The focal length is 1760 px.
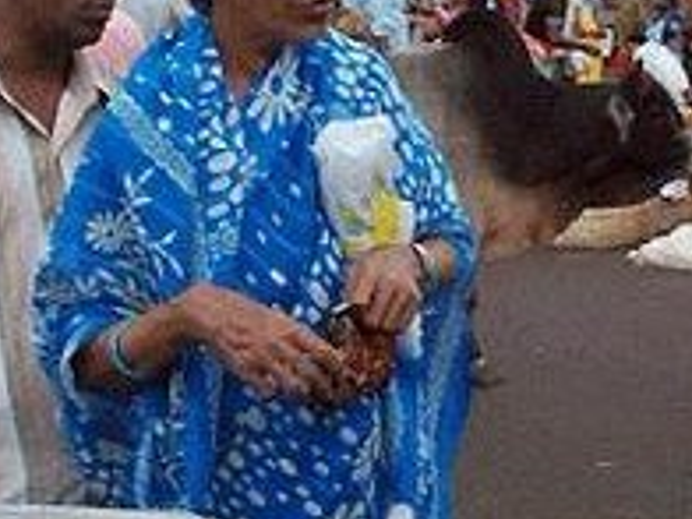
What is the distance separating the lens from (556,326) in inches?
294

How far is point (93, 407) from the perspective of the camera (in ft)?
7.11

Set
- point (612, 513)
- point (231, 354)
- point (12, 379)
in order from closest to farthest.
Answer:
point (231, 354) < point (12, 379) < point (612, 513)

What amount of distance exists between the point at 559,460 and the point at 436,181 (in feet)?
11.4

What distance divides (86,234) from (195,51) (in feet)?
0.84

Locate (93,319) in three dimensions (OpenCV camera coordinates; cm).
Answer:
(-29, 7, 209)

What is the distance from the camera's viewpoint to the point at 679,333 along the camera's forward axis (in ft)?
23.7

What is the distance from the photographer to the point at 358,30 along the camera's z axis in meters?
8.52

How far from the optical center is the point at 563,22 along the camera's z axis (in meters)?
13.8

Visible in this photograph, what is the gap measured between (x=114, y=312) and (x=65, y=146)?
400mm

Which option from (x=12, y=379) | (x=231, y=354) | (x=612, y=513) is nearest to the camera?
(x=231, y=354)

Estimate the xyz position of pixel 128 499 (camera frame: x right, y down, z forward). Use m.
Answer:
(-0.26, 0.29, 2.20)

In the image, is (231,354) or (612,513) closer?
(231,354)

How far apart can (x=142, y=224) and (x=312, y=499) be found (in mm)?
381

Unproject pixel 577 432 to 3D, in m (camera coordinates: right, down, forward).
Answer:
(0.76, 0.57, 5.80)

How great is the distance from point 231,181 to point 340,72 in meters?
0.20

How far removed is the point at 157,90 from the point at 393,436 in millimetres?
497

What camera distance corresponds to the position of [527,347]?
708 centimetres

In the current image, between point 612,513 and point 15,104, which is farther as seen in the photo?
point 612,513

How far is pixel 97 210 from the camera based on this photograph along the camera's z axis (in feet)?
6.86

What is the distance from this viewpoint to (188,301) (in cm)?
192

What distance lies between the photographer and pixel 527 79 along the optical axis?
3.94m
